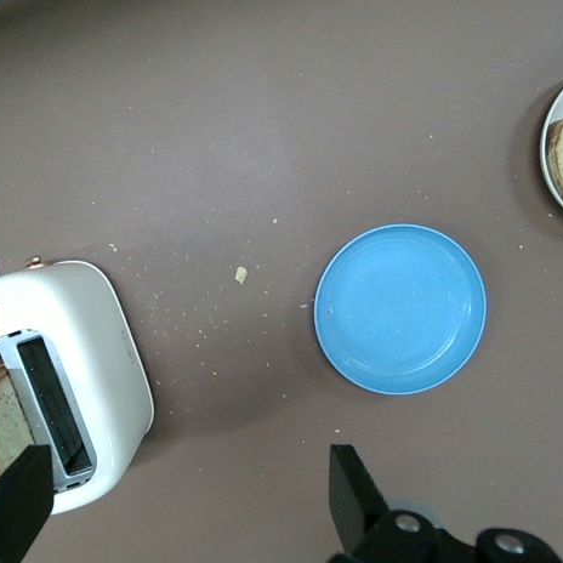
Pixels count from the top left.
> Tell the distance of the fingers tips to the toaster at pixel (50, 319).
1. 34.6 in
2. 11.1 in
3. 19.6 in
2.
